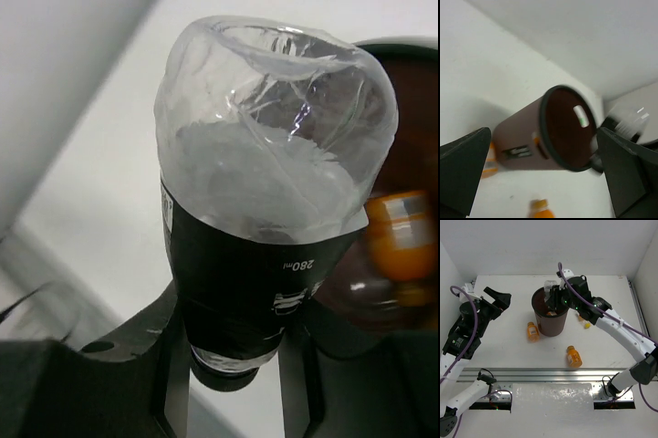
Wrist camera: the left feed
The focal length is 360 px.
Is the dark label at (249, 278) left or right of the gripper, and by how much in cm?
I'd say 0.4 cm to the right.

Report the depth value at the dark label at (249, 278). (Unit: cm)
The dark label at (249, 278) sits about 8.7 cm away.

